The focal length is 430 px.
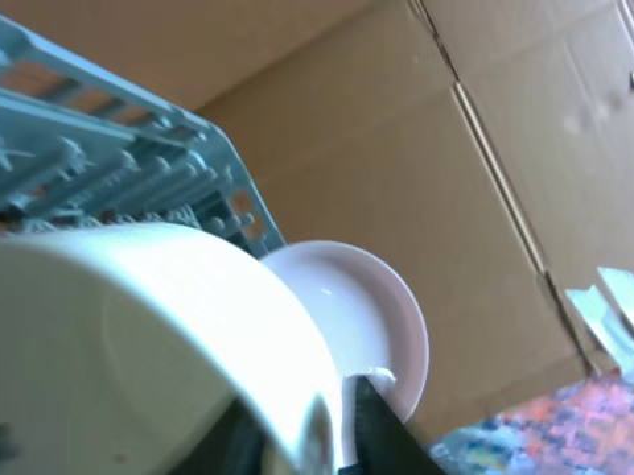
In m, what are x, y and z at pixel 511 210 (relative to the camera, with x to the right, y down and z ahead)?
(0.355, -0.049, 0.785)

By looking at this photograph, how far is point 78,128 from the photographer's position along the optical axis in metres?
0.300

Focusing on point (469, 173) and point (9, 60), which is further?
point (469, 173)

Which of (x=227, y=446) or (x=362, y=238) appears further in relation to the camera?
(x=362, y=238)

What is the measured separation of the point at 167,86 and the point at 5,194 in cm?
42.1

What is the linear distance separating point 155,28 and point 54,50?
267mm

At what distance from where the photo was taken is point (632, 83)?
29.13 inches

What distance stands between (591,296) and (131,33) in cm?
84.8

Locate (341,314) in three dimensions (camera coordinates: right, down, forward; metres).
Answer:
(0.022, 0.069, 0.385)

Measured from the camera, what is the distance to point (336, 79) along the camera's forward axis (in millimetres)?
784

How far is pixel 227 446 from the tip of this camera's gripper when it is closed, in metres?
0.035

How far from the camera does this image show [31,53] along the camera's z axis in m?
0.219

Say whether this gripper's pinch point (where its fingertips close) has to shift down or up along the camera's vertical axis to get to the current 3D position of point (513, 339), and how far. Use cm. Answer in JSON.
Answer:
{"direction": "down", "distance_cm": 16.1}

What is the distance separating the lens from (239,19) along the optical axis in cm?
55.0

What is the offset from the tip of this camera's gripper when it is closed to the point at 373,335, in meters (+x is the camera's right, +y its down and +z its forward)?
(0.052, 0.054, 0.288)

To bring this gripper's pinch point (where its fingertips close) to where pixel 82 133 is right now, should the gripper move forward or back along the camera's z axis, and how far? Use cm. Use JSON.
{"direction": "forward", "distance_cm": 21.4}

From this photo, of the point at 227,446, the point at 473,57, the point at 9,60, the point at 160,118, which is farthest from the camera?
the point at 473,57

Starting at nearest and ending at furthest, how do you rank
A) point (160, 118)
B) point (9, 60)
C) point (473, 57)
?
point (9, 60), point (160, 118), point (473, 57)

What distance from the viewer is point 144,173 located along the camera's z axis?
0.403 meters

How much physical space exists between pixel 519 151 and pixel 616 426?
0.566m

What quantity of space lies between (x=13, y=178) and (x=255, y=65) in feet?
1.784

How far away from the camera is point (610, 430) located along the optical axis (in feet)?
2.711

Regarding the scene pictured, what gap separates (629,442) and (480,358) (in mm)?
332

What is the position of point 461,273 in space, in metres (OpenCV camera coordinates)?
(0.271, 0.068, 0.808)

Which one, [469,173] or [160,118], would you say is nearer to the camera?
[160,118]

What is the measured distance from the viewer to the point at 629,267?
78.0cm

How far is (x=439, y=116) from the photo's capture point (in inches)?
30.47
